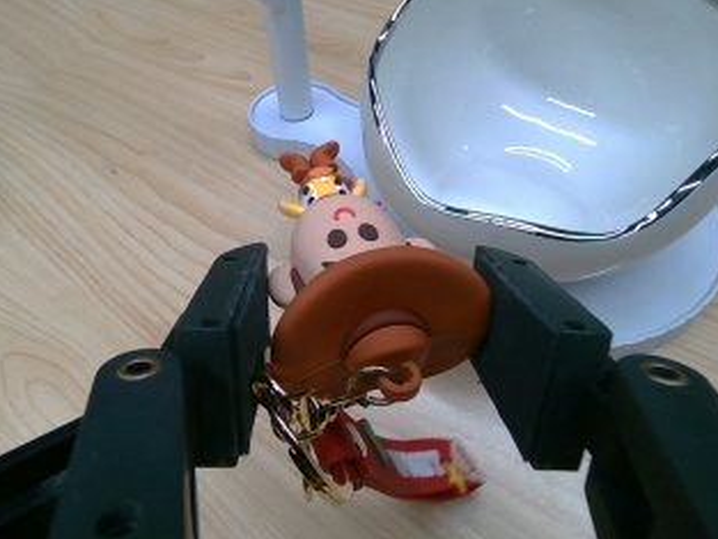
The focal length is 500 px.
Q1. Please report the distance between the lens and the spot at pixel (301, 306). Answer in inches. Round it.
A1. 3 inches

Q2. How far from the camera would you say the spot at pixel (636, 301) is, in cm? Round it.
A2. 21 centimetres

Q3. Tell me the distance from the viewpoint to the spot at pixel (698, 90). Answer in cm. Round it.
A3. 19 centimetres

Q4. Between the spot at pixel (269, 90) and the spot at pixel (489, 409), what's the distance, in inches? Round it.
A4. 9 inches

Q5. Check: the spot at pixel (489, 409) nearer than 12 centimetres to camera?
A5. No

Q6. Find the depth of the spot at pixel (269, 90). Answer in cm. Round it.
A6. 30 centimetres

